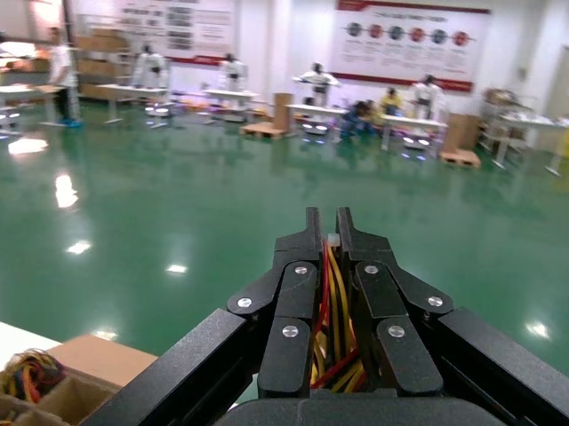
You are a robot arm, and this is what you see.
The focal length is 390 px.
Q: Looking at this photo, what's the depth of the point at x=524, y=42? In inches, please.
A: 260.5 in
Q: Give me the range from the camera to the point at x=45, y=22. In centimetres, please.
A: 769.6 cm
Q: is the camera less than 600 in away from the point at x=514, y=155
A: Yep
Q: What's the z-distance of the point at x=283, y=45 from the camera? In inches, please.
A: 317.9 in
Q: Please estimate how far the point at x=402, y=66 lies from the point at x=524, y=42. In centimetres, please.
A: 213.1 cm
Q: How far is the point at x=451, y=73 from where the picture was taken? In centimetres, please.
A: 731.6 cm
